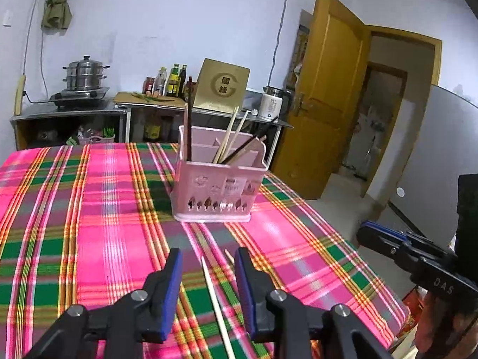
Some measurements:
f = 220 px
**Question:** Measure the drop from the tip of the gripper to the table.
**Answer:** The tips are 13.7 centimeters up.

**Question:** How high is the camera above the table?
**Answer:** The camera is at 23.5 centimeters.

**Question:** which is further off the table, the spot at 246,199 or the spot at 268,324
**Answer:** The spot at 268,324 is higher.

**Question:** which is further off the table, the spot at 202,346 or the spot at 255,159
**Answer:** The spot at 255,159 is higher.

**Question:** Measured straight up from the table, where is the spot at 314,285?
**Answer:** It's 0.0 centimeters up.

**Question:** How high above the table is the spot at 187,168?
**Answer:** Its height is 9.7 centimeters.

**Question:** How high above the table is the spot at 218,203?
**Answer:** Its height is 3.5 centimeters.

